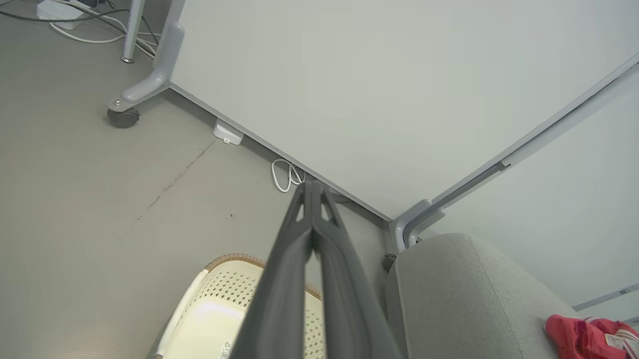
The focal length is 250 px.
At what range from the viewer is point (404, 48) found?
602 millimetres

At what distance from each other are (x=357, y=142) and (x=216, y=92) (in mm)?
452

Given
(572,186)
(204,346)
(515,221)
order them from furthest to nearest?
(515,221)
(572,186)
(204,346)

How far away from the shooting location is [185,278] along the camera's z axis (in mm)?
476

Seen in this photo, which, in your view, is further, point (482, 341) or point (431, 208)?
point (431, 208)

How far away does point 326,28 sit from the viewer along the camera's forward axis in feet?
1.940

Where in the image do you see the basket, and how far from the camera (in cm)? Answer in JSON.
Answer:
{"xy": [214, 309], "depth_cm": 46.1}

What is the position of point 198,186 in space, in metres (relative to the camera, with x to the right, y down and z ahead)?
(-0.316, 0.037, 0.628)

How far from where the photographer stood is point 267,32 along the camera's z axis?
609 mm

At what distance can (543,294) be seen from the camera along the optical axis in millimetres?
571

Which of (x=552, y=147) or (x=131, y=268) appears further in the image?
(x=552, y=147)

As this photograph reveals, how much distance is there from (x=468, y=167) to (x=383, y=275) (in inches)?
18.15

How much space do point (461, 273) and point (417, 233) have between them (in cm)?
43.7

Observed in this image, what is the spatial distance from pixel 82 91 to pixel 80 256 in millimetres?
455

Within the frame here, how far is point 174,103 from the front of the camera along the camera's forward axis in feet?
2.524

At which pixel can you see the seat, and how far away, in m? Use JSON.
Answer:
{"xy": [464, 294], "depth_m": 0.511}

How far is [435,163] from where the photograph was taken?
0.792 m

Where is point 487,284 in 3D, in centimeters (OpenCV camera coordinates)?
(35.6, 23.9, 50.5)

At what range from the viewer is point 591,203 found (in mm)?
805
